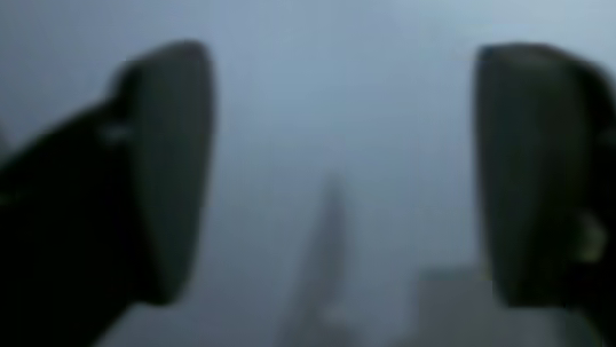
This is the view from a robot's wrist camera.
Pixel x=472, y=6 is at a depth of 195 millimetres.
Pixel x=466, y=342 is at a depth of 213 millimetres.
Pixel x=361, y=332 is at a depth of 242 millimetres.
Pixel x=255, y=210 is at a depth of 274 millimetres.
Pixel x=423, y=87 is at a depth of 211 millimetres.
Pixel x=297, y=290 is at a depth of 262 millimetres.
